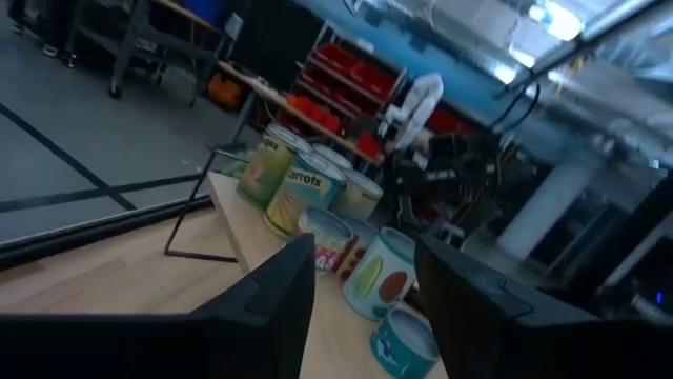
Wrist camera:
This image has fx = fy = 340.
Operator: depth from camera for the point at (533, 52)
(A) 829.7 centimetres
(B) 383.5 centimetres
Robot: B
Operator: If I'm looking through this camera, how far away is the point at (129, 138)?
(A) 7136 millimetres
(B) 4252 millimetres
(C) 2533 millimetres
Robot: C
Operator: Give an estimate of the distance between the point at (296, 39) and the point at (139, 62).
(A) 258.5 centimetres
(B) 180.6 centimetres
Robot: B
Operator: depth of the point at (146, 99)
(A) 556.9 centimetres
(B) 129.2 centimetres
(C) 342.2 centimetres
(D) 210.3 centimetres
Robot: C
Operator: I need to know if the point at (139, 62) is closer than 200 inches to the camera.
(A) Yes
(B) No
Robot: A
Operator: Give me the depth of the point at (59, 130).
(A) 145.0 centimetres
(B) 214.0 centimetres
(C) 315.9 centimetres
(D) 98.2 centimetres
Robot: B
